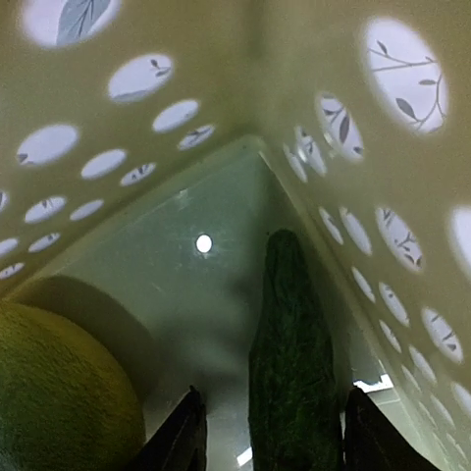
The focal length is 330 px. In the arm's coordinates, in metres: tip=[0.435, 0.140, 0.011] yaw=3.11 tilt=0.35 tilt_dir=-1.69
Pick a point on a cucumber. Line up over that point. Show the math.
Cucumber: pixel (288, 324)
Where the gripper would land: (274, 404)
Error right in the image ≈ 0.004 m
Error up in the image ≈ 0.029 m
Image right, in the arm's axes = (cos(yaw), sin(yaw)) = (cos(3.11), sin(3.11)) = (-1.000, 0.032)
Image up, in the arm's axes = (-sin(yaw), cos(yaw)) = (-0.032, -1.000)
Move = error right * image right + error up * image up = 0.004 * (-1.000, 0.032) + 0.029 * (-0.032, -1.000) = (-0.005, -0.029) m
Goal = tip + move = (0.435, 0.140) + (-0.005, -0.029) = (0.430, 0.111) m
Distance to move = sqrt((-0.005)^2 + (-0.029)^2) = 0.029 m
Lined up already (within 0.02 m)? 0.029 >= 0.02, so no
